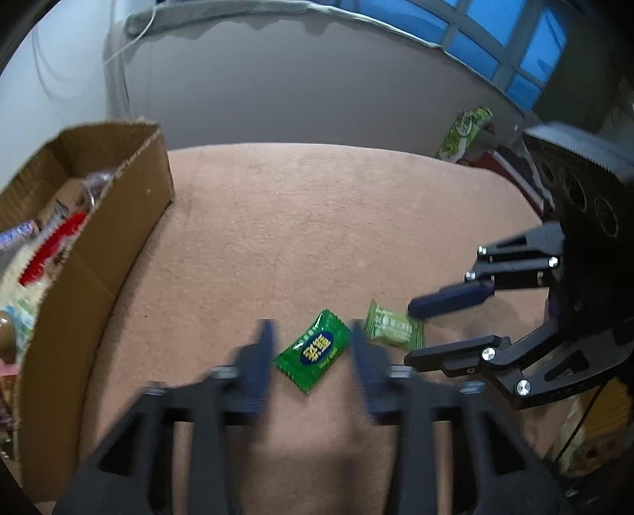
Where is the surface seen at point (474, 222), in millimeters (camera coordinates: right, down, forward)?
(198, -50, 246)

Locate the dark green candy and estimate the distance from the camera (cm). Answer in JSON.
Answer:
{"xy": [314, 351], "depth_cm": 12.8}

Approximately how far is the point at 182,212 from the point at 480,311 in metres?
0.260

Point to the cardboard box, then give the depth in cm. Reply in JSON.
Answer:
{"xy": [131, 246], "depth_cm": 12.6}

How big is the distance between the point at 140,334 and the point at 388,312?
0.517ft

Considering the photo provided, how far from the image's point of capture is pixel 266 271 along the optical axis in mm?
155

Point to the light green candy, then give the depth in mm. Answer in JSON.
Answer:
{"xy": [392, 329], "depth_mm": 145}

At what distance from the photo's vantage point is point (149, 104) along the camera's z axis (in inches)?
16.37

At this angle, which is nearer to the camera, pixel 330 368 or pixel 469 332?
pixel 330 368

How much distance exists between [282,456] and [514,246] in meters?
0.194

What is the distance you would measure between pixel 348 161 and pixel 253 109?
464 millimetres

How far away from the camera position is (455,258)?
203 millimetres

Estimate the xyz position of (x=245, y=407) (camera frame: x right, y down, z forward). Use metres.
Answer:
(-0.022, 0.046, 0.067)

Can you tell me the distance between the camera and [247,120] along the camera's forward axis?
1.850 feet

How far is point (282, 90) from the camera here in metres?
0.514

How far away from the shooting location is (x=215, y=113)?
0.514 meters

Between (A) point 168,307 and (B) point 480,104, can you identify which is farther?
(B) point 480,104

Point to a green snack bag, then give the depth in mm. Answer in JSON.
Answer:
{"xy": [466, 133], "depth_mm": 683}

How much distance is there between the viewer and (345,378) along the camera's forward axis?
5.04 inches

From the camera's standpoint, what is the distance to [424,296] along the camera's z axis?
14.9 centimetres
